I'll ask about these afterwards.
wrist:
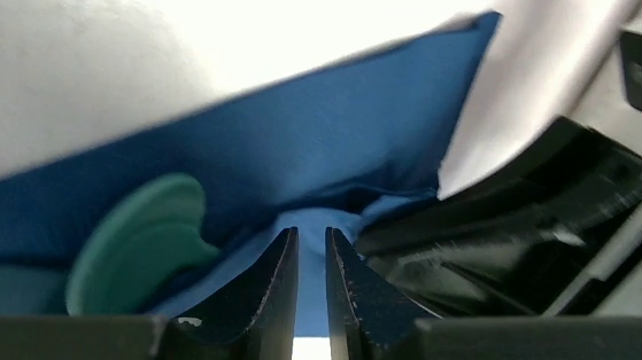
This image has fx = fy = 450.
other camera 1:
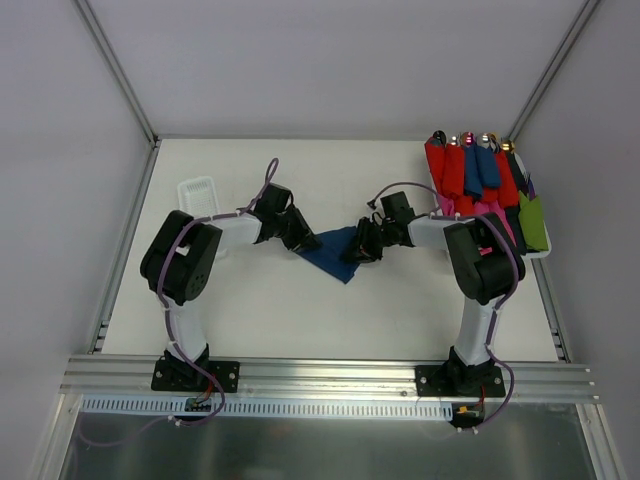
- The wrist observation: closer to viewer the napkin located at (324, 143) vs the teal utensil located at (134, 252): The teal utensil
